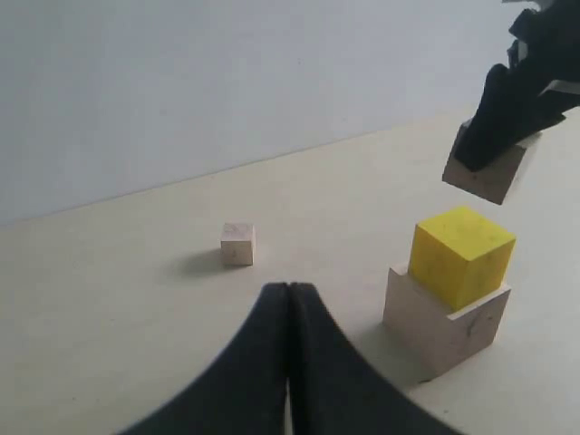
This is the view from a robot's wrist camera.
If a cursor moved straight across the picture from left to right, would it pass the yellow cube at (462,251) before the tiny cube at (238,236)?
=> No.
Subtracting the camera distance of the yellow cube at (462,251) from that of the tiny cube at (238,236), is the result positive or negative?
=> Positive.
Rotate the picture so its right edge becomes the top. Is the yellow cube at (462,251) now above or below the tiny cube at (238,236)?
=> Above.
With one ping from a sonar on the camera, would it pick up the echo off the tiny cube at (238,236) after the one off the yellow cube at (462,251)?
=> Yes.
